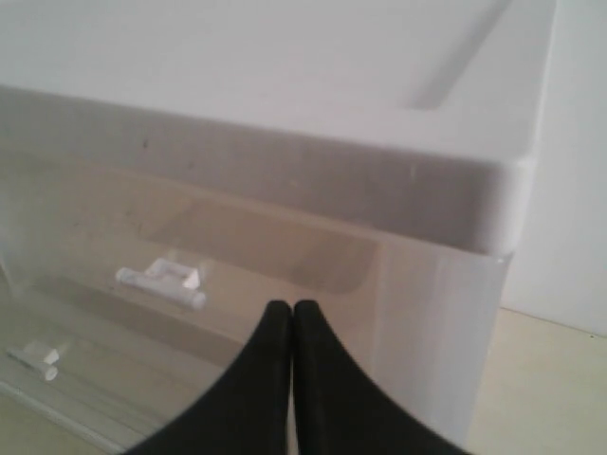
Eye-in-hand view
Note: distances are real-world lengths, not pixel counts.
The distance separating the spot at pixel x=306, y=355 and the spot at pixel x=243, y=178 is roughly 36 mm.
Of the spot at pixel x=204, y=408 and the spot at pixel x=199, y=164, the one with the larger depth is the spot at pixel x=199, y=164.
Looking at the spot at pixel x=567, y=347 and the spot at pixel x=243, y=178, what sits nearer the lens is the spot at pixel x=243, y=178.
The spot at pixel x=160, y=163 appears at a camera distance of 102 mm.
